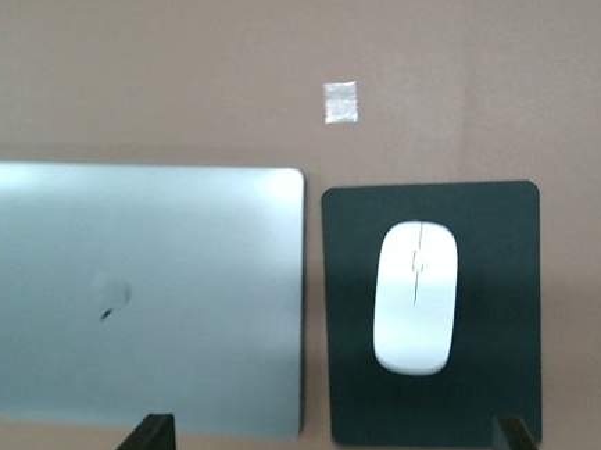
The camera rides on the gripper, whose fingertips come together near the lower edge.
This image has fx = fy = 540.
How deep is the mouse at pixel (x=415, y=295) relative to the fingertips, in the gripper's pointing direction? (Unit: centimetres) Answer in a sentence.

The mouse at pixel (x=415, y=295) lies ahead of the gripper tips, along the gripper axis, by 23.9 cm.

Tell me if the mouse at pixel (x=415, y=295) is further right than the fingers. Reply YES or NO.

YES

